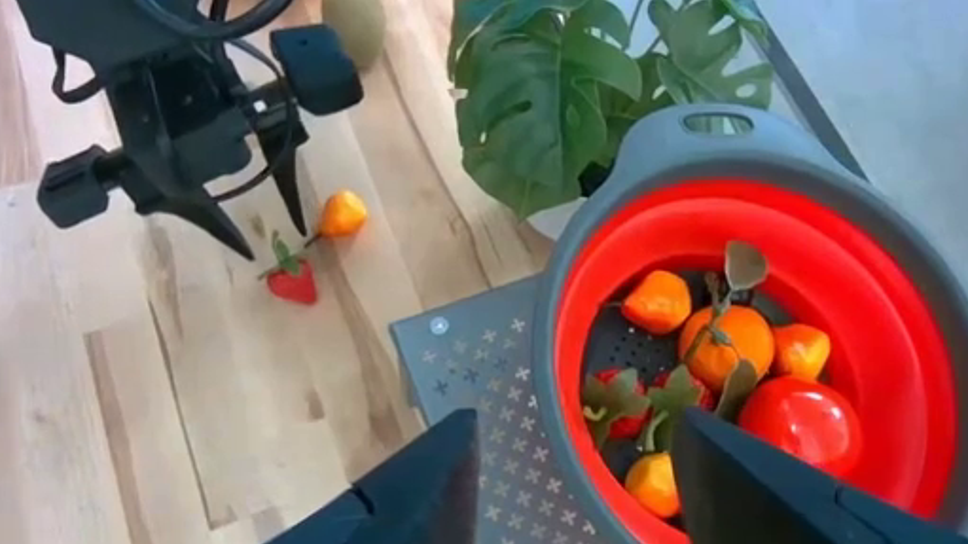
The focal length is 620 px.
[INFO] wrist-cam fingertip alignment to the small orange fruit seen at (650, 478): right: 41 millimeters and down: 96 millimeters
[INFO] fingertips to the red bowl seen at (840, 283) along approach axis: 196 millimeters
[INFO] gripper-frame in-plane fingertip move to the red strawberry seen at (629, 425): right: 33 millimeters and down: 79 millimeters
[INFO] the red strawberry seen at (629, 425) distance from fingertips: 173 millimeters
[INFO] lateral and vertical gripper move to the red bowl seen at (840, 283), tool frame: right: 140 millimeters and down: 26 millimeters
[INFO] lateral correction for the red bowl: right: 140 millimeters
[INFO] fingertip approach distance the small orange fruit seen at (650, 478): 134 millimeters
